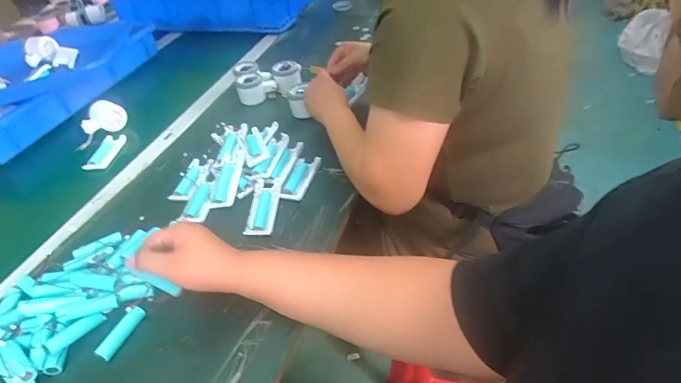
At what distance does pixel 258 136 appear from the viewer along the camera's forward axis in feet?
2.345

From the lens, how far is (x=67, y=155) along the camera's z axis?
92.6 centimetres

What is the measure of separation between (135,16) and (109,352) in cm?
116.6

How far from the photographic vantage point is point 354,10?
1.251 metres

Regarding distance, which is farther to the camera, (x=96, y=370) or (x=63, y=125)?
(x=63, y=125)

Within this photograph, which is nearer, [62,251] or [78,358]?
[78,358]

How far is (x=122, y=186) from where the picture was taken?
0.720 m

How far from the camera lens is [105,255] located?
0.575 meters

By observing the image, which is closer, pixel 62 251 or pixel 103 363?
pixel 103 363

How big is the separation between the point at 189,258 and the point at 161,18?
3.617 ft

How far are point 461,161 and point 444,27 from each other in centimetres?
19.3

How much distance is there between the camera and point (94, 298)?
52.1cm

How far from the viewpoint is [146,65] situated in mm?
1160

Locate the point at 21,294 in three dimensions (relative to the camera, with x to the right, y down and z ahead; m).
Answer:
(-0.408, 0.132, 0.531)

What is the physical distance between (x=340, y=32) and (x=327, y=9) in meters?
0.173

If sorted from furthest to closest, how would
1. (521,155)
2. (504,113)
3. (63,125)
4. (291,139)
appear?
(63,125) > (291,139) > (521,155) > (504,113)

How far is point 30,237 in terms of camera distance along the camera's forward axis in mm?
916

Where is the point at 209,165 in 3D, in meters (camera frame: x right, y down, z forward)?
(-0.227, -0.045, 0.719)

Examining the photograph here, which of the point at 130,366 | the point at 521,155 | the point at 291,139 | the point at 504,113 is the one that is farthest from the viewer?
the point at 291,139

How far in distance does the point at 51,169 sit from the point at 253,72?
0.496 metres

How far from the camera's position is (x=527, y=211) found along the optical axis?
2.044ft

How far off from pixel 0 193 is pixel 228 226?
23.68 inches

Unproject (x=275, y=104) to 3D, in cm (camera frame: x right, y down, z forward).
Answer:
(-14.4, -19.2, 91.6)
